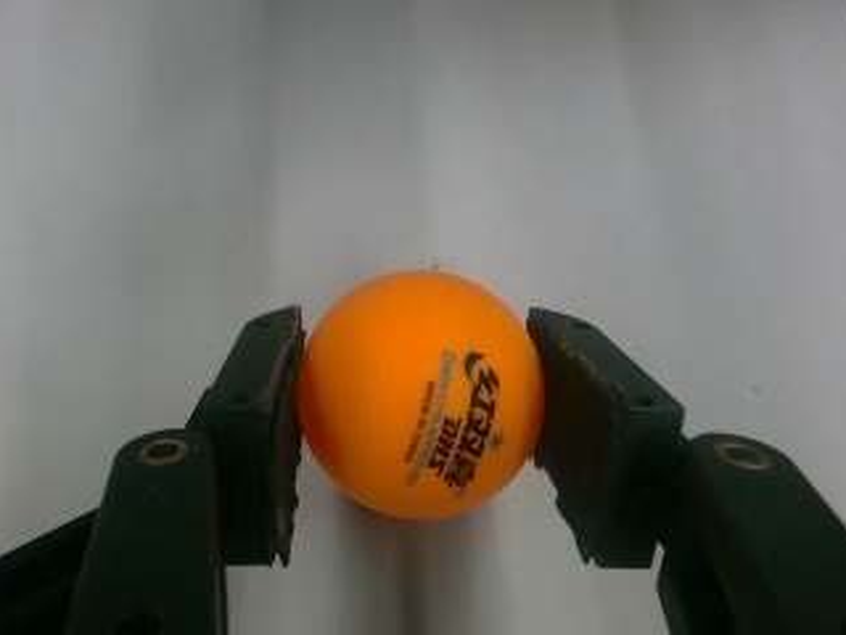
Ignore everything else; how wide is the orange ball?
roughly 3.2 centimeters
